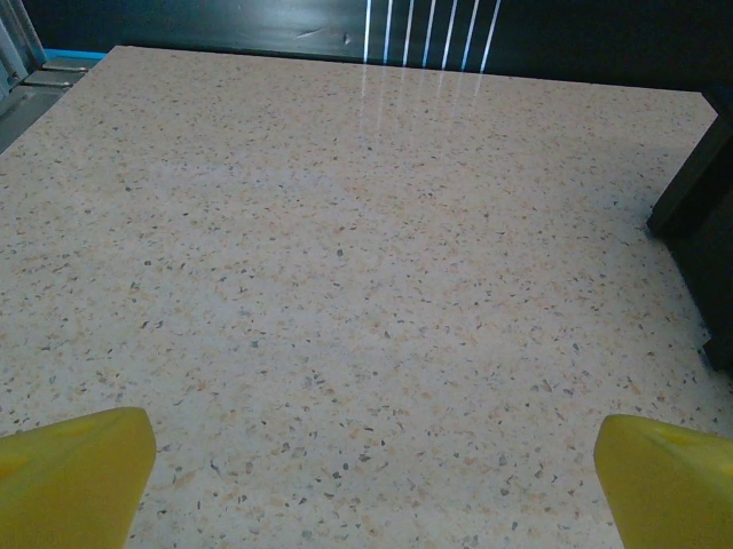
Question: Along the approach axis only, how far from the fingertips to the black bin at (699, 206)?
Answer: approximately 16.2 centimeters

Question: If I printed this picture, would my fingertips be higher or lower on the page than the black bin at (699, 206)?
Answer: lower

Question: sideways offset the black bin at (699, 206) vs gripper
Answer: right 17.4 centimeters

